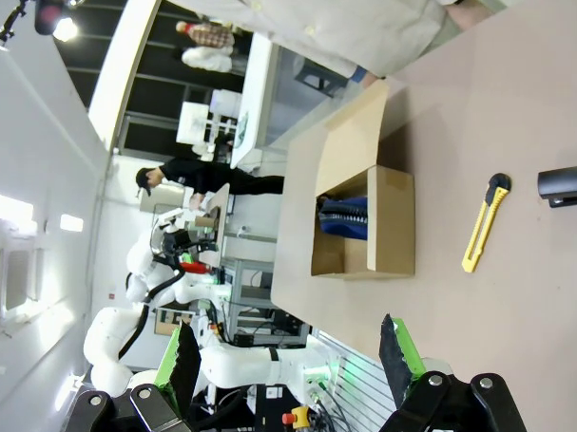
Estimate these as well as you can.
estimated depth of the box at (390, 226) (m)	0.6
measured distance the pouch at (346, 216) to the box at (390, 226) (m)	0.1
depth order the pouch at (346, 216) vs the surface at (64, 399) - farther	surface at (64, 399)
depth reading for the surface at (73, 277) (m)	4.3
